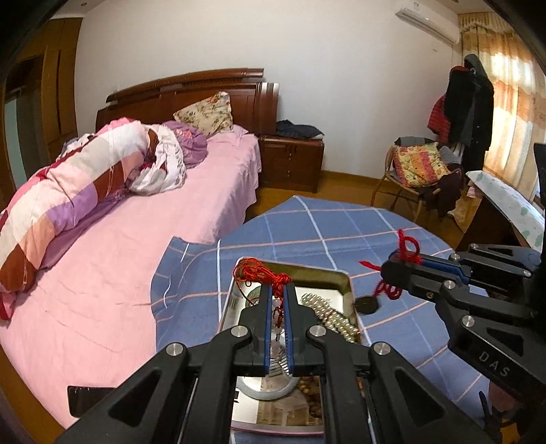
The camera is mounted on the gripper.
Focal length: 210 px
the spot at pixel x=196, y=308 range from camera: 25 centimetres
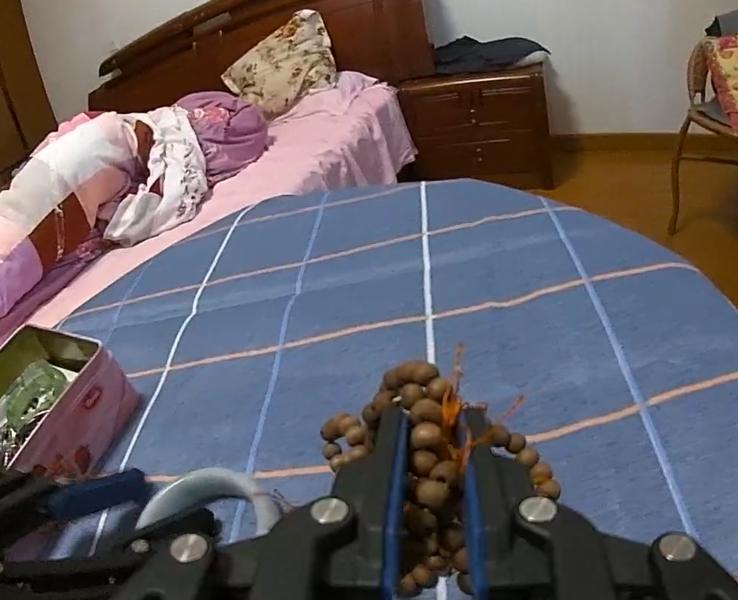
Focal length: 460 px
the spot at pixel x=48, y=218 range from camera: 86 centimetres
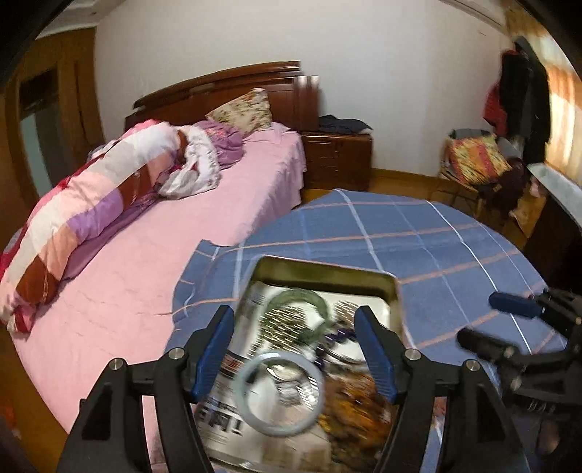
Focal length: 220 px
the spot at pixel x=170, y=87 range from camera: 147 centimetres
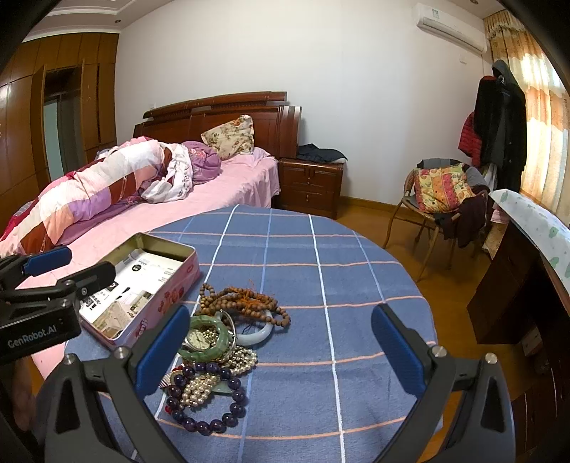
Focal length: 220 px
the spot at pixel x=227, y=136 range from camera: 167 centimetres
